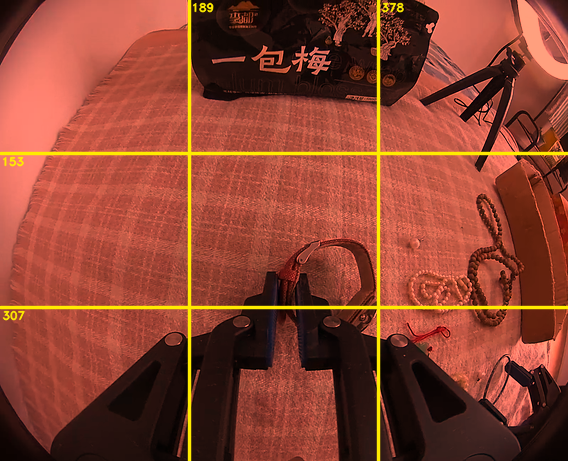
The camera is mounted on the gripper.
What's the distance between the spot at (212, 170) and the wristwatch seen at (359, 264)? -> 4.8 in
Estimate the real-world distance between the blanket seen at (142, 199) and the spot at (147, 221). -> 0.8 in
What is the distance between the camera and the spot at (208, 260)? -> 5.1 in
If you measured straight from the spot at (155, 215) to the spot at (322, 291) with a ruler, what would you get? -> 5.0 in
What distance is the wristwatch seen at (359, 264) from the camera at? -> 5.0 in
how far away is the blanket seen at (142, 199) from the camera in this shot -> 5.5 in
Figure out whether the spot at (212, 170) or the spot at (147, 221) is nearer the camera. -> the spot at (147, 221)
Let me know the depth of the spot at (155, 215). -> 5.3 in
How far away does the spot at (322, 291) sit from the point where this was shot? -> 5.2 in
